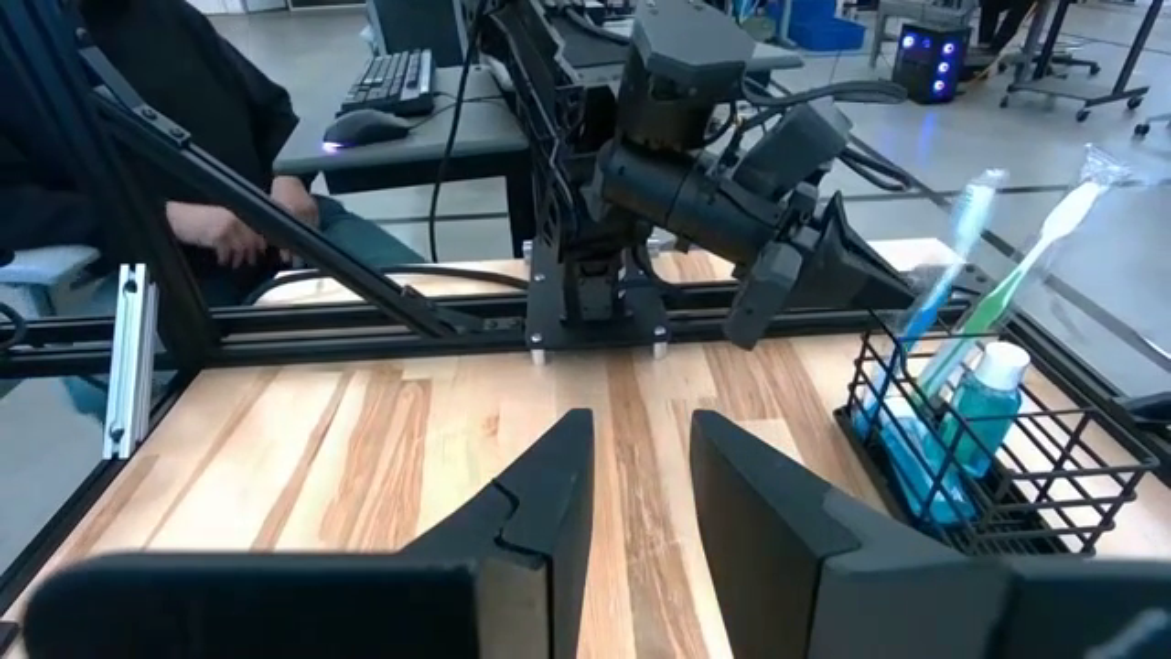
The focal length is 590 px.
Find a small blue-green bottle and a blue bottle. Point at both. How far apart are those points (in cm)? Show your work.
Small blue-green bottle: pixel (985, 401), depth ≈ 35.0 cm
Blue bottle: pixel (948, 509), depth ≈ 34.8 cm
Difference in the image plane ≈ 6.8 cm
Depth difference = 35.0 − 34.8 = 0.2 cm
Straight-line distance = √(difference in the image plane² + depth difference²) = √(6.8² + 0.2²) = 6.8 cm
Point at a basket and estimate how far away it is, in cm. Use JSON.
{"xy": [1038, 506], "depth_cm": 30.6}
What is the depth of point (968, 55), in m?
4.29
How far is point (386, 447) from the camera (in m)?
0.45
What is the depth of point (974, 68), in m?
4.35
